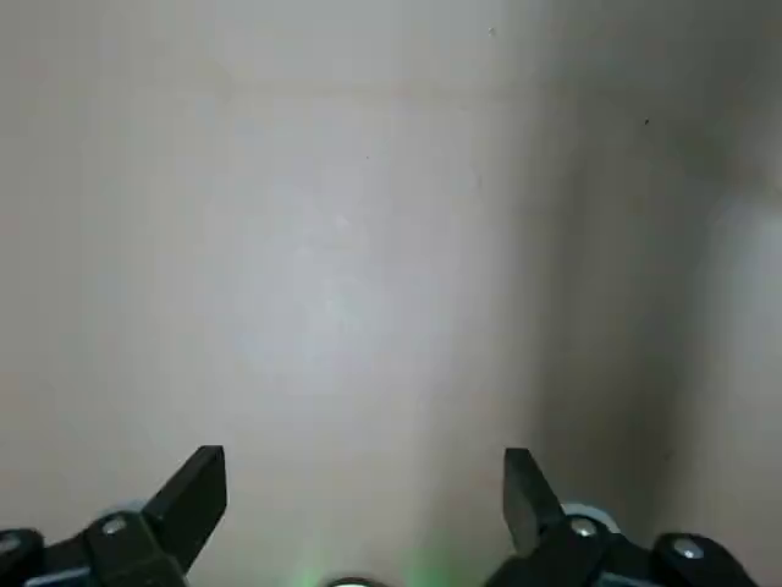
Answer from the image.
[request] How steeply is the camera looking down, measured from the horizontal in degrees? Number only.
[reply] 76
